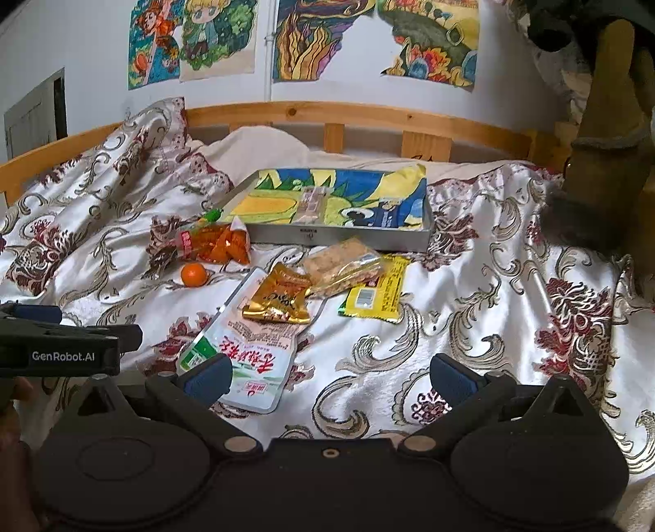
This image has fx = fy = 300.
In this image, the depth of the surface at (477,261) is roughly 15 in.
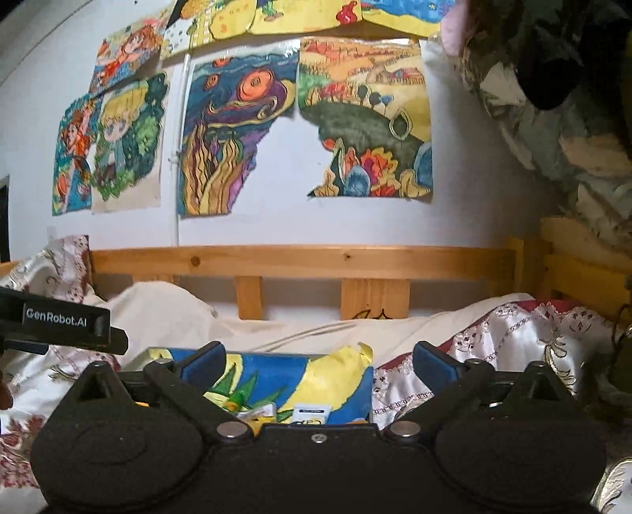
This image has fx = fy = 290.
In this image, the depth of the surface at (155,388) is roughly 3 in.
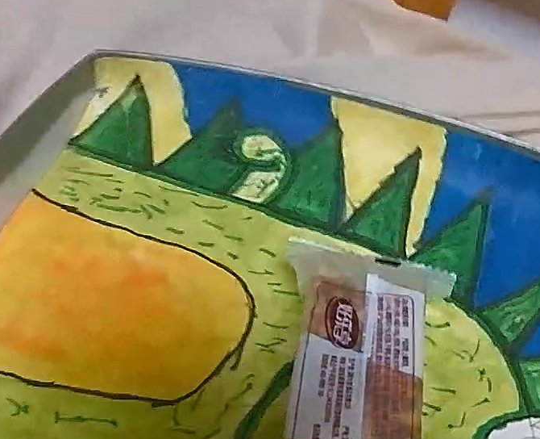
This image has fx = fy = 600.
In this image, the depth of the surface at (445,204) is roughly 10 in.
